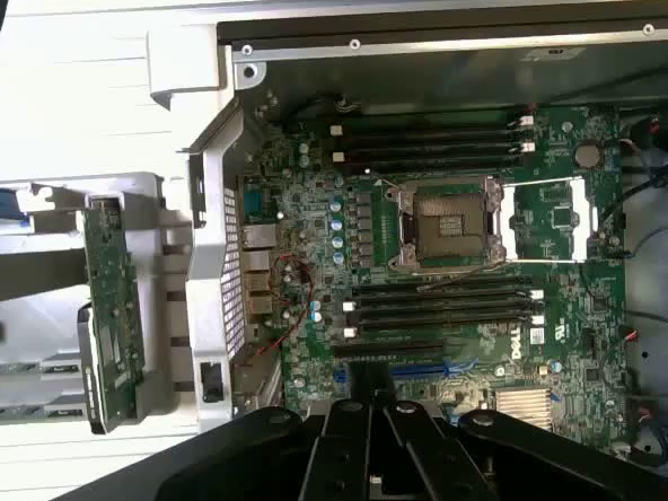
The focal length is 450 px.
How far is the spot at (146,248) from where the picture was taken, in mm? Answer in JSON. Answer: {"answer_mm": 378}
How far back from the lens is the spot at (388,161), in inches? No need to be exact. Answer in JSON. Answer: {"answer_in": 14}
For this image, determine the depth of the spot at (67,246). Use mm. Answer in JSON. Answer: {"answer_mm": 371}
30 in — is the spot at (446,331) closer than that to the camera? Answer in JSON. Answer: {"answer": true}
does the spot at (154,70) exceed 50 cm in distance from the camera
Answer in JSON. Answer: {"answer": false}
